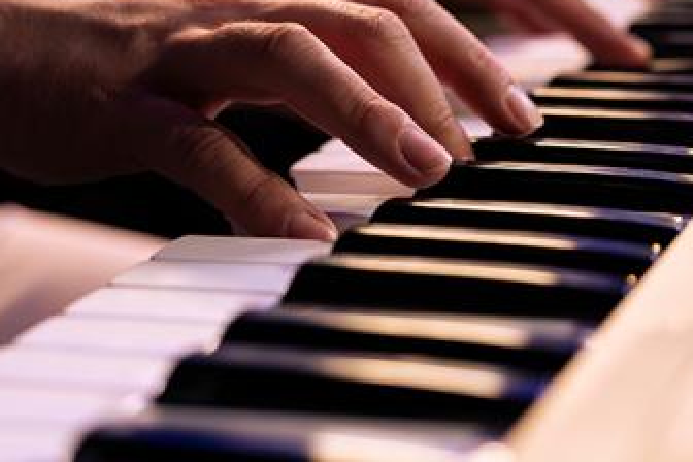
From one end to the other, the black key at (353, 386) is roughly 8.1 centimeters.
